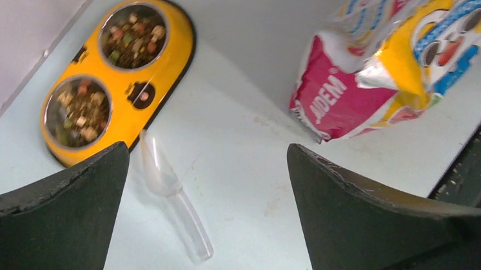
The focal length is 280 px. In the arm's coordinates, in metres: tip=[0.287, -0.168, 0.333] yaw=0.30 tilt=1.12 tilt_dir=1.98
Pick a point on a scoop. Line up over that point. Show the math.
Scoop: pixel (164, 184)
Going straight down, the gripper lands at: (249, 169)
Error right in the image: about -0.146 m
Error up in the image: about -0.025 m
Image right, in the arm's axes = (cos(yaw), sin(yaw)) = (cos(0.30), sin(0.30)) = (0.955, 0.296)
Image up, in the arm's axes = (-sin(yaw), cos(yaw)) = (-0.296, 0.955)
Move = error right * image right + error up * image up = -0.146 * (0.955, 0.296) + (-0.025) * (-0.296, 0.955) = (-0.132, -0.067) m
Goal = tip + move = (0.287, -0.168) + (-0.132, -0.067) = (0.155, -0.235) m
Distance to move = sqrt((-0.132)^2 + (-0.067)^2) = 0.148 m
Lined up before the move (within 0.02 m)? 0.148 >= 0.02, so no
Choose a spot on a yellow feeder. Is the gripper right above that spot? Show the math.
Yellow feeder: pixel (115, 83)
Going straight down, the gripper lands at: (249, 169)
Error right in the image: about -0.226 m
Error up in the image: about 0.149 m
Image right, in the arm's axes = (cos(yaw), sin(yaw)) = (cos(0.30), sin(0.30)) = (0.955, 0.296)
Image up, in the arm's axes = (-sin(yaw), cos(yaw)) = (-0.296, 0.955)
Move = error right * image right + error up * image up = -0.226 * (0.955, 0.296) + 0.149 * (-0.296, 0.955) = (-0.260, 0.075) m
Goal = tip + move = (0.287, -0.168) + (-0.260, 0.075) = (0.027, -0.093) m
Distance to move = sqrt((-0.260)^2 + 0.075^2) = 0.271 m
Lined up (within 0.02 m)? 0.271 >= 0.02, so no
